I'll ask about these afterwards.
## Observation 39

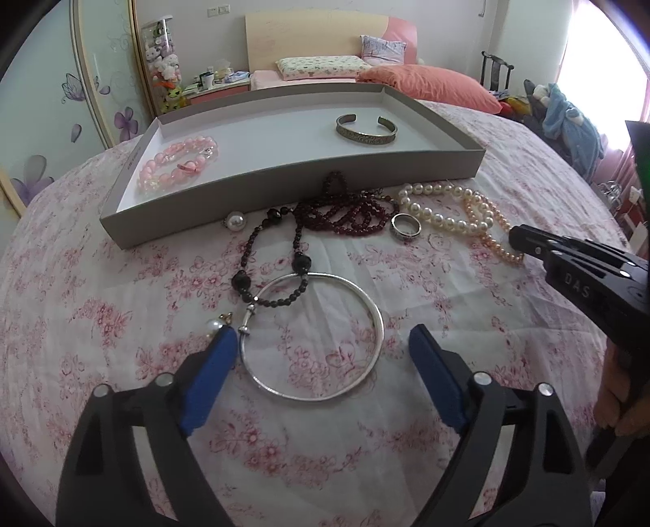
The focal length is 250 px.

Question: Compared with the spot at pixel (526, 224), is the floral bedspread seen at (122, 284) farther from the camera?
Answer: No

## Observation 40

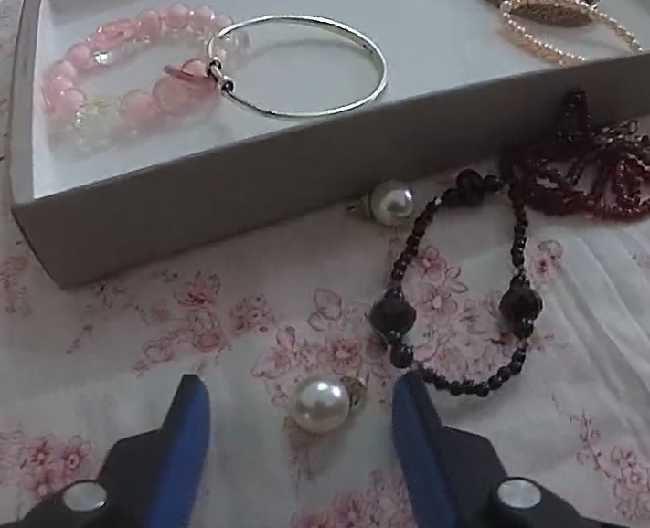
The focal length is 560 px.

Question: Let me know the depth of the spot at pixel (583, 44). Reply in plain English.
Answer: Looks like 22.8 cm.

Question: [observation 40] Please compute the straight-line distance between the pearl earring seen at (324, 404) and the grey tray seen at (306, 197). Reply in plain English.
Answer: About 6.2 cm, straight-line.

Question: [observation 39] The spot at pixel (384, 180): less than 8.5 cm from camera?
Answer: No

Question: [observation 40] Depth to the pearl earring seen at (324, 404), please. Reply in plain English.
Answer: About 12.1 cm from the camera.

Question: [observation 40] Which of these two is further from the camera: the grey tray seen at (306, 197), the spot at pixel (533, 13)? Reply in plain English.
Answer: My answer is the spot at pixel (533, 13).

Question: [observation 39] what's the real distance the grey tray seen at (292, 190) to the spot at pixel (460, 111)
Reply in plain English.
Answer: Estimated: 41.1 cm.

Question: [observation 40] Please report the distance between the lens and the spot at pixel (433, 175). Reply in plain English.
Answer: Around 17.4 cm.

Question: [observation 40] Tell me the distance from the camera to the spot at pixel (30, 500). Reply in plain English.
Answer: Close to 11.2 cm.

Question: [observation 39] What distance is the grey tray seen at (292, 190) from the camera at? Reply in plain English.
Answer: It's about 16.1 cm away.

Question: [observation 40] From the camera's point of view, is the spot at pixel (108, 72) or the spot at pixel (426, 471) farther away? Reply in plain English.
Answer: The spot at pixel (108, 72) is the more distant one.

